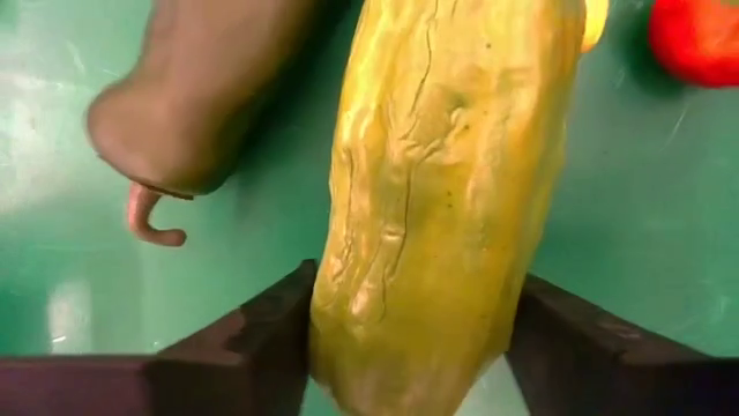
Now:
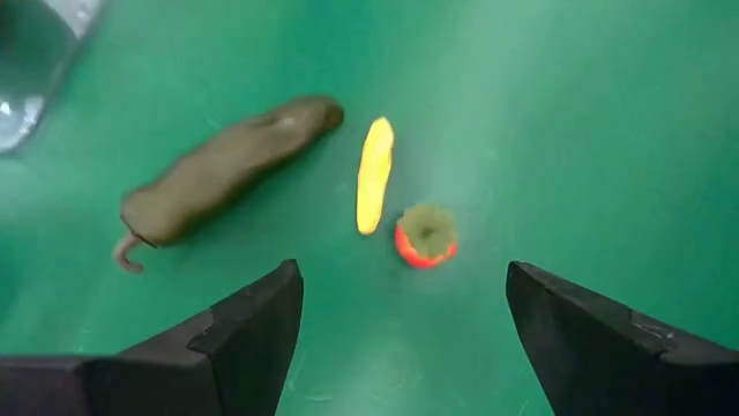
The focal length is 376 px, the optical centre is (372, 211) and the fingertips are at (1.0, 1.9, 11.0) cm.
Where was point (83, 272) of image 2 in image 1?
[107, 263]
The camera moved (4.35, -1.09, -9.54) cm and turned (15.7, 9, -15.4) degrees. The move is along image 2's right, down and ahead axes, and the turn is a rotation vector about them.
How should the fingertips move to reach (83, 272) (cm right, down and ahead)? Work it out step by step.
Same point in image 1: (107, 263)
Lens distortion: small
Corrected for the turn = (107, 263) rotated by (-15.7, -9, 15.4) degrees = (-33, 290)
Shift in x = -33 - 83 = -116 px
Pixels from centre = -33 - 372 = -405 px
Depth = (focal length * move right - pixels from centre * move ahead) / shift = (376 * 4.35 - (-405) * (-9.54)) / (-116) = (1635.6 - 3863.7) / (-116) = -2228.1 / (-116) = 19.2 cm
Right of the camera ~ -15.0 cm
Down from the camera ~ 3.1 cm
Offset = (right, down, depth) - fingertips = (-15.0, 3.1, 19.2) - (1.0, 1.9, 11.0) = (-16.0, 1.2, 8.2) cm
Between the fingers? no
